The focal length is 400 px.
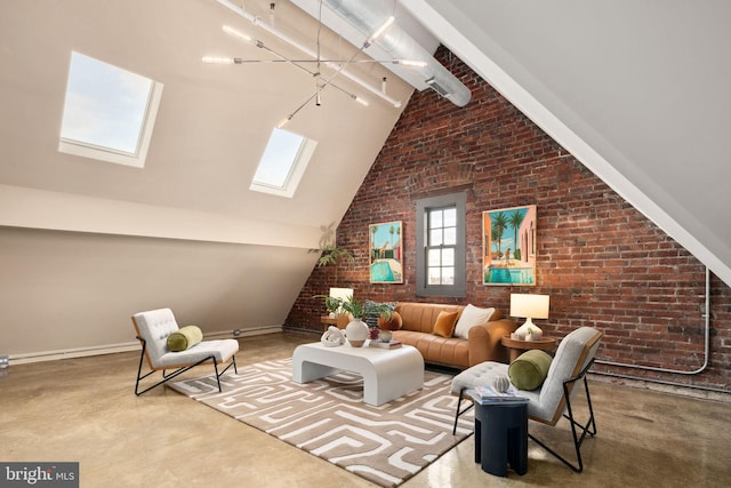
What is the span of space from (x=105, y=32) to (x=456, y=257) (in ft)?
16.7

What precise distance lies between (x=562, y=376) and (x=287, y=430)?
2164 millimetres

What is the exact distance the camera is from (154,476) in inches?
103

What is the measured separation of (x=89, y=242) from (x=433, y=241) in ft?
16.0

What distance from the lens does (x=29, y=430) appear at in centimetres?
332

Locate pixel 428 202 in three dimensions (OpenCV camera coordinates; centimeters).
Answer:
(104, -67, 664)

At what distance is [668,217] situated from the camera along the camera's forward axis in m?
3.08

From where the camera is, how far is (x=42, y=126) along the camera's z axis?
4125 mm

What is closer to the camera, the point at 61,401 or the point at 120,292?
the point at 61,401

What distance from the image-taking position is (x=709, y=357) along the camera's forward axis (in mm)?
4293

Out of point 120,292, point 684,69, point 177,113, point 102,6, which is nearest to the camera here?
point 684,69

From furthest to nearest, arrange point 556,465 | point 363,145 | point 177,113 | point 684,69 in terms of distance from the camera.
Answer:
1. point 363,145
2. point 177,113
3. point 556,465
4. point 684,69

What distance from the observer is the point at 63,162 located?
4430 mm

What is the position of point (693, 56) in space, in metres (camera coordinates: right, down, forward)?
(0.80, -0.46, 0.98)

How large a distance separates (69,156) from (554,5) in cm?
503

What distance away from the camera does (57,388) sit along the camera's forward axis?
4508 mm

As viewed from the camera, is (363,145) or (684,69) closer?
(684,69)

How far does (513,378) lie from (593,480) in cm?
75

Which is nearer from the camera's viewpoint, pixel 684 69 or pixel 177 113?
pixel 684 69

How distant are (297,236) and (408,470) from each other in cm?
519

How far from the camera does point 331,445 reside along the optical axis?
120 inches

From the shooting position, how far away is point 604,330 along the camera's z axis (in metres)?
4.89

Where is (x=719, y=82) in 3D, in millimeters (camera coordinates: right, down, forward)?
(897, -409, 1027)
